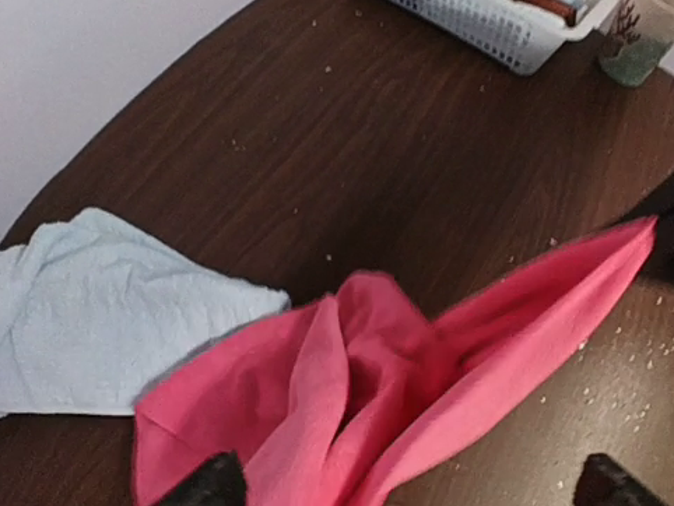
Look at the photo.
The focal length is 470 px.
As seen in the frame, should the pale blue towel at [69, 320] be carried up or down to reach the magenta towel at [318, 453]? Format: JSON
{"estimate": "down"}
hey, in this photo is the pale blue towel at [69, 320] on the left or right side of the magenta towel at [318, 453]? Format: JSON
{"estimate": "left"}
